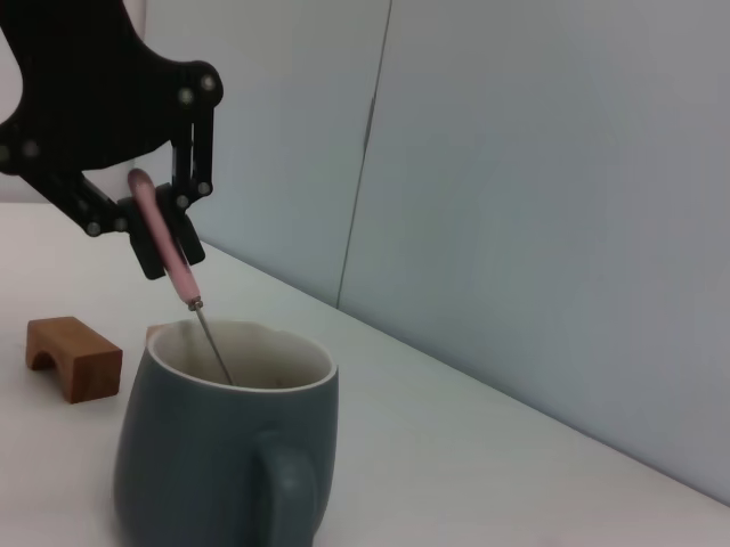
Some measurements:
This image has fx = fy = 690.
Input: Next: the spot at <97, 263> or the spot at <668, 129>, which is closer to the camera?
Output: spot at <668, 129>
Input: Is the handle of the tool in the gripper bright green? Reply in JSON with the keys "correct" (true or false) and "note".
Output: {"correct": false, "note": "The tool's handle is pink, not bright green."}
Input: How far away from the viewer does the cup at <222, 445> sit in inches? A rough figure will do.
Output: 10
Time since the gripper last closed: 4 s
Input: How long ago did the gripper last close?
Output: 4 seconds ago
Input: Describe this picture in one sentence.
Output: A black gripper holds a thin metal tool by its pink handle, with the tip inside a dark blue-grey mug on a white surface, near a small brown block with an arched cutout.
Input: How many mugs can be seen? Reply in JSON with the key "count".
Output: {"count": 1}
